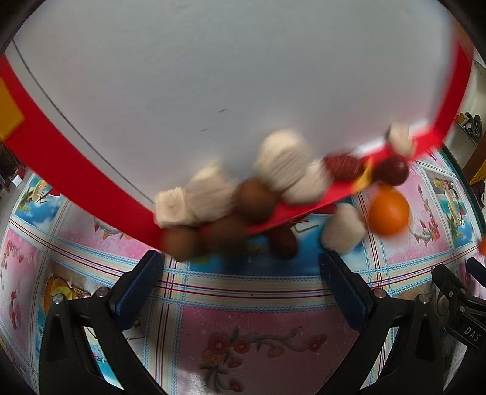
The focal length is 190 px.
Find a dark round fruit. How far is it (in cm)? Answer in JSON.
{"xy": [254, 200], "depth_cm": 7.9}
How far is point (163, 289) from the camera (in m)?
0.10
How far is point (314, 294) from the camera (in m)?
0.10
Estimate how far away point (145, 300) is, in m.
0.08
